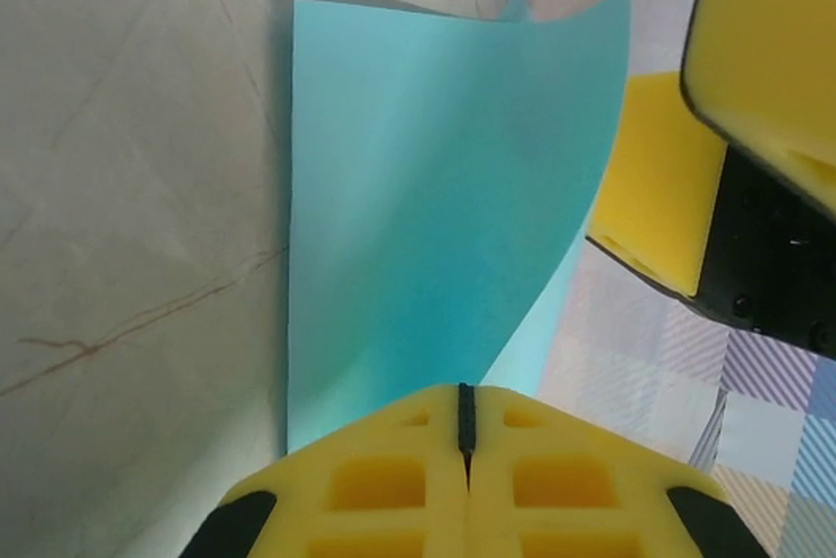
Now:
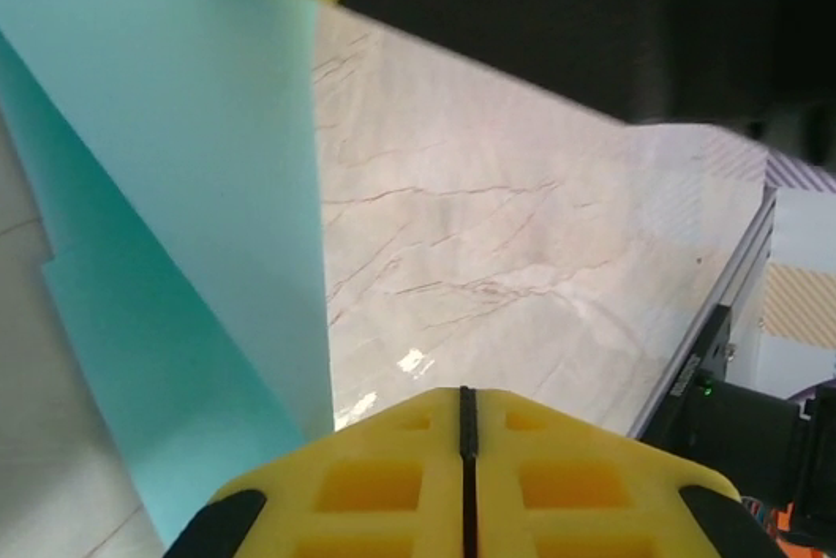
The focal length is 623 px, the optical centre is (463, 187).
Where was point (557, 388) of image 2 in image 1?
out of view
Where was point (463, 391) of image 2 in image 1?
on the gripper
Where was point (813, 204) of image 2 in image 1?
[759, 412]
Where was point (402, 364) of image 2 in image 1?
out of view
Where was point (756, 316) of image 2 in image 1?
hidden
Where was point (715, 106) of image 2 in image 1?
moved
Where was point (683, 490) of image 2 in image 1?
on the gripper
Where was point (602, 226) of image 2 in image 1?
hidden
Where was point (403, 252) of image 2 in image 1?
hidden
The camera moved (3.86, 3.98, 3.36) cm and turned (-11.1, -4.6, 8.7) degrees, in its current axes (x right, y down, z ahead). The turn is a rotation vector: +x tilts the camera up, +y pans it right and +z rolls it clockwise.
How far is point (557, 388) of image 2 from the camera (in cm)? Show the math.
Match in image 1: out of view, so can't triangulate
Estimated depth ≈ 22.9 cm
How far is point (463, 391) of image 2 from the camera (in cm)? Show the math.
Match in image 1: it moves with the camera, so can't triangulate
Estimated depth ≈ 8.7 cm
